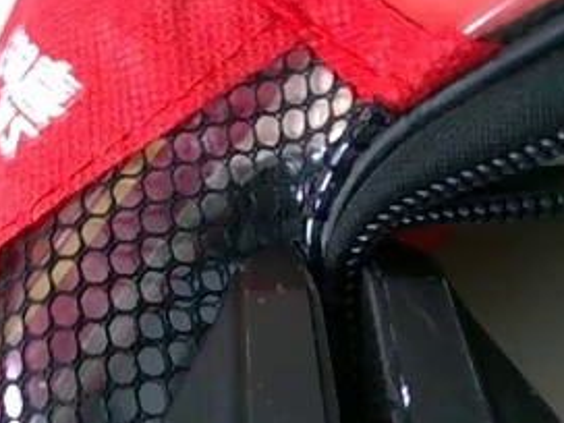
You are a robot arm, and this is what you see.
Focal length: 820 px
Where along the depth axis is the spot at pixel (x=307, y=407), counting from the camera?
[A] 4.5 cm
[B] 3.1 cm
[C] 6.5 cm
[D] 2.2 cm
[C]
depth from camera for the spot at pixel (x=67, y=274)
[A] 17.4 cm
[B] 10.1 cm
[B]
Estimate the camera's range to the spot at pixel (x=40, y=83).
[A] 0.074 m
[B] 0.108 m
[B]
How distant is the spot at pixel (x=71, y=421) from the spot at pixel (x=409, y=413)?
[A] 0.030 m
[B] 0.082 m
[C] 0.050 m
[C]
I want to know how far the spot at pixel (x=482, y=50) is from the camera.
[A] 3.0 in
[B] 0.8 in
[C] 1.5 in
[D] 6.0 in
[A]
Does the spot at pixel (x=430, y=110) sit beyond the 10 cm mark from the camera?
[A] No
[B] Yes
[A]
